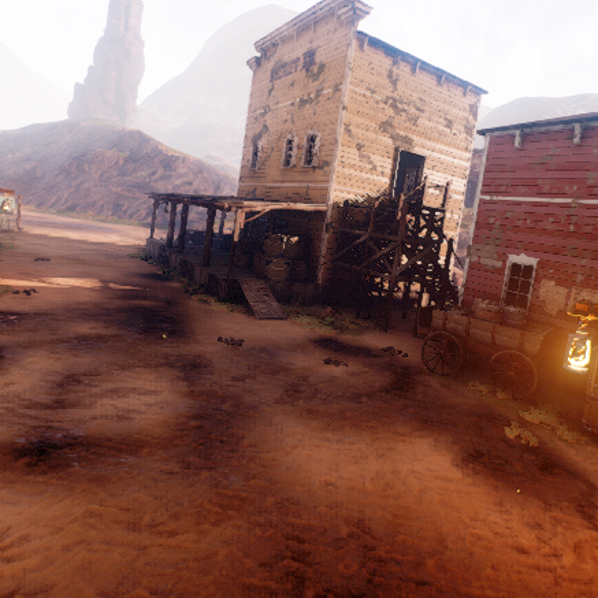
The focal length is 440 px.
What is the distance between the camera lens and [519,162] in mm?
12128

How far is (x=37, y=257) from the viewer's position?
69.5 feet

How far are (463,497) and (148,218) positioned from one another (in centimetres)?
5376

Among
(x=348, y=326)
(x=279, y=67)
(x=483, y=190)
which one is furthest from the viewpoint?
(x=279, y=67)

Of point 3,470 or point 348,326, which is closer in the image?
point 3,470

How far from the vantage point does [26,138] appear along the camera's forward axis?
71371mm

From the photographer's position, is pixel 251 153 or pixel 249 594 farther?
pixel 251 153

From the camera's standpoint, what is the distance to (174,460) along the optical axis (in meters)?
6.44

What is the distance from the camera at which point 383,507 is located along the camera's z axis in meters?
5.86

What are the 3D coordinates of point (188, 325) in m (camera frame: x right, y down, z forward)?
(-3.12, 0.67, 13.20)

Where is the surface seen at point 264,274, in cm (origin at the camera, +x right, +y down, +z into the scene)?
(-122, -102, 1691)

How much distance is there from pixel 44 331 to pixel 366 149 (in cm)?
1301

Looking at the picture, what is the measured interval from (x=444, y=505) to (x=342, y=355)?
6266 mm

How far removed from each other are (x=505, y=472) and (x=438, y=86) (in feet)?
57.7

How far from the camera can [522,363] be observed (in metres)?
10.2

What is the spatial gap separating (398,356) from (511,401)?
3357 millimetres

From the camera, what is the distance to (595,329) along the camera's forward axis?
10.4 metres

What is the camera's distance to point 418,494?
618 cm

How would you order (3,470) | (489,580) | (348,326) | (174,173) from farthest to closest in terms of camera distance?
(174,173)
(348,326)
(3,470)
(489,580)

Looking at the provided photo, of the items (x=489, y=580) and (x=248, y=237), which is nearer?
(x=489, y=580)

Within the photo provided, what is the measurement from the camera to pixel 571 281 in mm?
10902

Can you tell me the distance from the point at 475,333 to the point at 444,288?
18.7 ft

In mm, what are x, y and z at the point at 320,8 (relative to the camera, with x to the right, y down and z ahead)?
(972, -12654, 17879)
